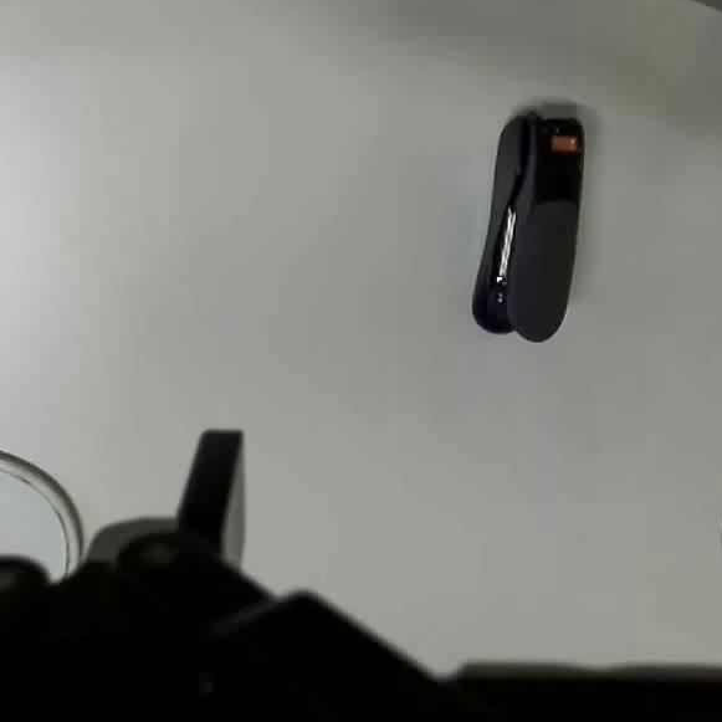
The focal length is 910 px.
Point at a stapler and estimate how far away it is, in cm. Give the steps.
Position in the image: (538, 226)
Edges: (515, 334), (551, 113)
Size in the image = √((551 − 515)² + (334 − 113)²) = 224 px
Physical size ≈ 12.5 cm
Distance = focal length × physical size / size in the image = 910 × 12.5 / 224 = 50.8 cm
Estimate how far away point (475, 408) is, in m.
0.594
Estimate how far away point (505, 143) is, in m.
0.531
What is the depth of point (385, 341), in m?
0.568
